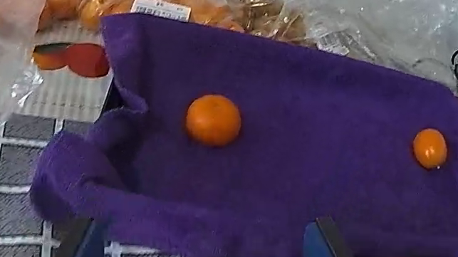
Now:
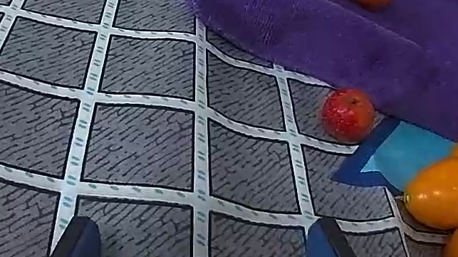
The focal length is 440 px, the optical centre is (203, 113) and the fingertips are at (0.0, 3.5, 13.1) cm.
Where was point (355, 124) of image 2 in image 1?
out of view
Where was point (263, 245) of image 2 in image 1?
out of view
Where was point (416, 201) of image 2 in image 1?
out of view
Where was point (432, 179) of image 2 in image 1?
out of view
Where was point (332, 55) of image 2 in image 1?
[150, 234]
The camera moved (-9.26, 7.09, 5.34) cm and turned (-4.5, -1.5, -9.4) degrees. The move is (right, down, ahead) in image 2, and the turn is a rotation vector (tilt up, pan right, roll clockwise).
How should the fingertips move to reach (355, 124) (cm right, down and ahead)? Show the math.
Match in image 1: out of view, so can't triangulate
Depth by eye ≈ 17.6 cm
Right of the camera ≈ 6.3 cm
Down from the camera ≈ 0.4 cm
Offset = (right, down, depth) − fingertips = (6.3, 0.4, 17.6) − (0.0, 3.5, 13.1) = (6.3, -3.1, 4.5) cm
If I closed now, would that point be between the fingertips? no
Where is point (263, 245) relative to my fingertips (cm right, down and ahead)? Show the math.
Match in image 1: out of view, so can't triangulate
Depth by eye ≈ 13.7 cm
Right of the camera ≈ 1.9 cm
Down from the camera ≈ 4.3 cm
Offset = (right, down, depth) − fingertips = (1.9, 4.3, 13.7) − (0.0, 3.5, 13.1) = (1.9, 0.8, 0.6) cm
If I closed now, would that point be between the fingertips? yes
